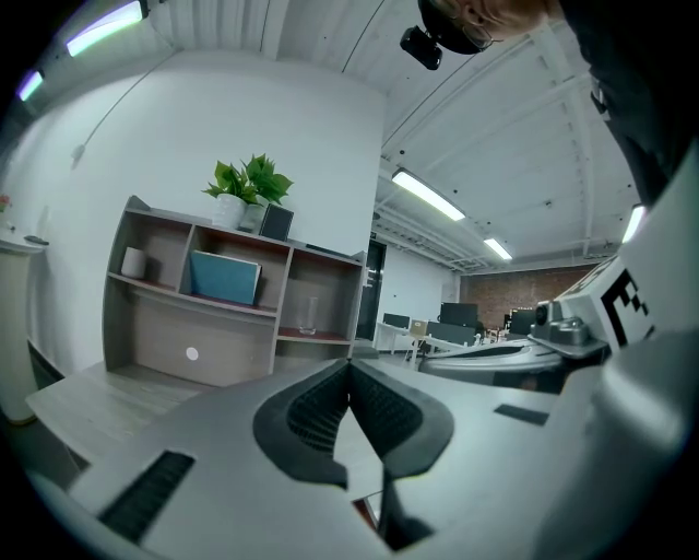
### Range to the spot at (327, 211) (m)? A rough figure will do. Answer in JSON.
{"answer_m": 0.7}

### Estimate how far from the lens the spot at (443, 343) is. I need it in m. A rough figure will do. Answer in JSON.
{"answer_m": 2.1}

### Give me the range from the camera to the spot at (477, 199). I need it in m. A rough figure will do. Answer in JSON.
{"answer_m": 2.0}

### Estimate how far from the lens the spot at (222, 310) is. I need it in m. A rough figure will do. Answer in JSON.
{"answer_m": 0.5}

### Need the farther of the spot at (468, 345) and the spot at (414, 201) from the camera. Answer in JSON.
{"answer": "spot at (414, 201)"}

### If I'm looking through this camera, how far away is the spot at (436, 217) (m)? A rough figure will do. Answer in JSON.
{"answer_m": 2.7}

